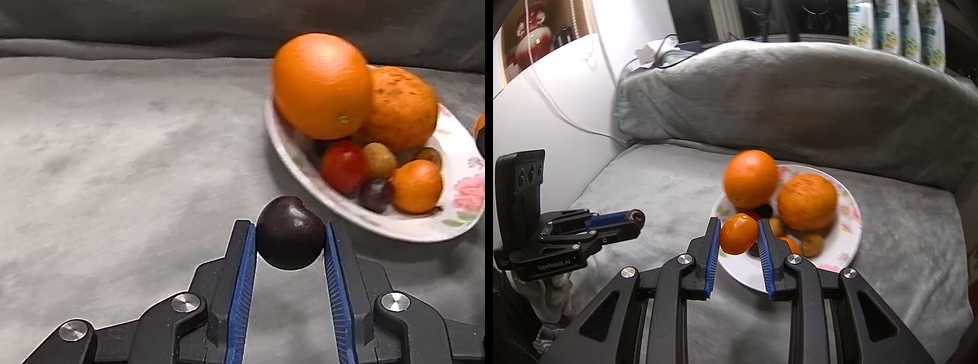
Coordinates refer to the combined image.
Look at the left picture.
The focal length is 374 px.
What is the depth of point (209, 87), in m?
0.291
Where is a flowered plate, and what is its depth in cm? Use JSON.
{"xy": [468, 196], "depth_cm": 25.1}
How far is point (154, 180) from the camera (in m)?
0.216
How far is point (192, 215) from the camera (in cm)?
20.7
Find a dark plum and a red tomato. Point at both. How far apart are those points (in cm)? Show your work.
Dark plum: at (290, 231), depth ≈ 11.3 cm
Red tomato: at (344, 164), depth ≈ 23.3 cm
Difference across the image ≈ 3.6 cm
Depth difference = 23.3 − 11.3 = 12.0 cm
Distance = √(difference across the image² + depth difference²) = √(3.6² + 12.0²) = 12.5 cm
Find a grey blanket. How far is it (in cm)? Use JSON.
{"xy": [24, 169], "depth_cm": 18.8}
